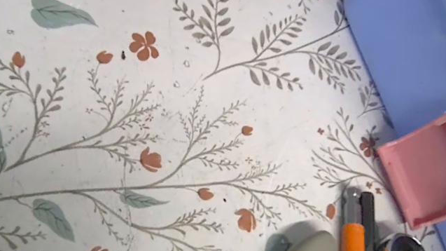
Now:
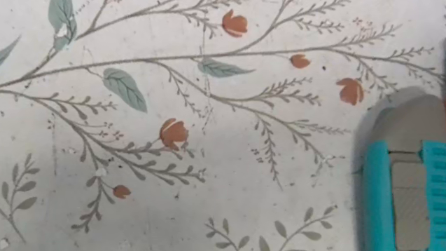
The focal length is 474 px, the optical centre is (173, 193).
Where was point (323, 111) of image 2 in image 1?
[225, 237]
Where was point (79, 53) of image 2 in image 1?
[8, 184]
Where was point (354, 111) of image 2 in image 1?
[249, 237]
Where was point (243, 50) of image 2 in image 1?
[158, 183]
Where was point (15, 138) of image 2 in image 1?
out of view
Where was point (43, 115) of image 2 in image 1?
out of view
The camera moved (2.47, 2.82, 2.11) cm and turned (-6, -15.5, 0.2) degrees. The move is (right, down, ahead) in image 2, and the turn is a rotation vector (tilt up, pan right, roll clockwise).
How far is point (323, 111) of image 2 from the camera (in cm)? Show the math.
Match in image 1: (225, 237)
Lens distortion: small, but non-square pixels can throw off triangulation
Depth by eye ≈ 19.7 cm
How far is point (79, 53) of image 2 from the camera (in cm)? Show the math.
Match in image 1: (8, 184)
Lens distortion: small, but non-square pixels can throw off triangulation
Depth by eye ≈ 19.6 cm
